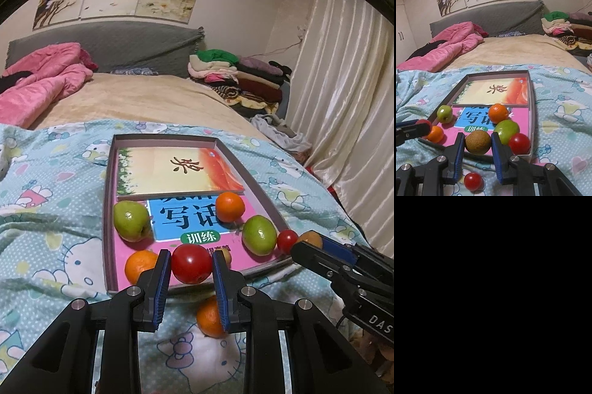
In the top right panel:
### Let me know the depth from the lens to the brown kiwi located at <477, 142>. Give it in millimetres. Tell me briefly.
101 mm, roughly.

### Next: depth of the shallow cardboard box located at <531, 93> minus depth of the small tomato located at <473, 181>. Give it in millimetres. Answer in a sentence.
I'd say 136 mm.

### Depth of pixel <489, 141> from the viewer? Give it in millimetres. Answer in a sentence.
The camera is 106 mm from pixel <489, 141>.

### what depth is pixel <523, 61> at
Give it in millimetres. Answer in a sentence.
I'd estimate 560 mm.

